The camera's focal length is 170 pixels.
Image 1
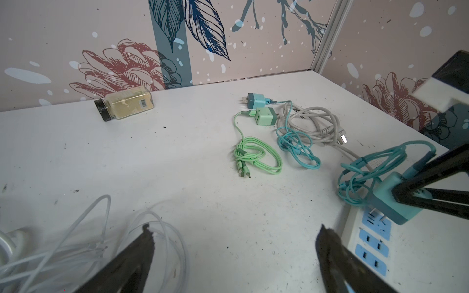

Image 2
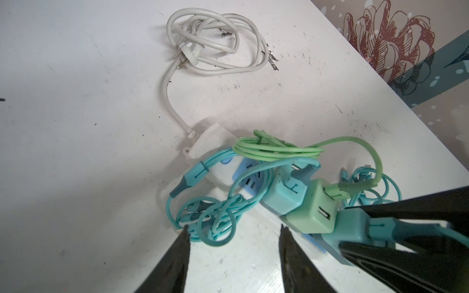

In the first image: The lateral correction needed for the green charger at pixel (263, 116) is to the right.
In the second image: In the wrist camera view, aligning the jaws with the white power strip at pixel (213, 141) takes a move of 21 millimeters to the left and 6 millimeters up.
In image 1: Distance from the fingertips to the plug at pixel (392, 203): 225 millimeters.
